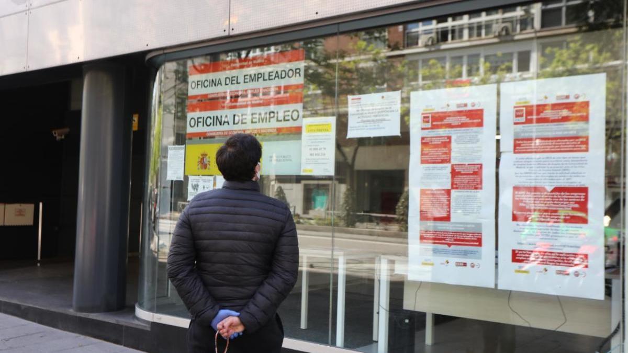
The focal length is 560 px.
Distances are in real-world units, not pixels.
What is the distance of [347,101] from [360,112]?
0.19 m

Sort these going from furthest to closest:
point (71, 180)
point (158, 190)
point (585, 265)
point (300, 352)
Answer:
point (71, 180), point (158, 190), point (300, 352), point (585, 265)

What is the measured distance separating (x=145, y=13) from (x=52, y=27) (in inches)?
66.0

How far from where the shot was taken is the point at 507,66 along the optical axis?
4422 mm

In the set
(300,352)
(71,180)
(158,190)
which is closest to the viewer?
(300,352)

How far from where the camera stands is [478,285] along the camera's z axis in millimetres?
4391

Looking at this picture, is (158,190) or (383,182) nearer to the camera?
(383,182)

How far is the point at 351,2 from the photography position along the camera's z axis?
4785mm

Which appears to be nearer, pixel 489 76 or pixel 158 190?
pixel 489 76

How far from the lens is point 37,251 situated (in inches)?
476

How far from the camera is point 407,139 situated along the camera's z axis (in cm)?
482

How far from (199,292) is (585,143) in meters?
2.92

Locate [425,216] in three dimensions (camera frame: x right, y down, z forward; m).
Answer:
(0.94, 0.34, 4.71)

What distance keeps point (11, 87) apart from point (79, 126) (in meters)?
3.04

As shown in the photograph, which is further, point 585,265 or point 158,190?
point 158,190

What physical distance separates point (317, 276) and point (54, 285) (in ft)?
17.0

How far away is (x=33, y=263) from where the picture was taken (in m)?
11.3

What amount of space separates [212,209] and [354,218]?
9.24 ft

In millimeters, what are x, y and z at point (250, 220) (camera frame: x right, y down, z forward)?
(-298, 210, 2635)

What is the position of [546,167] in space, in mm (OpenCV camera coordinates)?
(1711, -69, 4102)

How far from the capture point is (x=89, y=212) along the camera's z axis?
6.72 meters

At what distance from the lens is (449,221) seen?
455 cm

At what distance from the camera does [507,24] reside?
4.37 meters
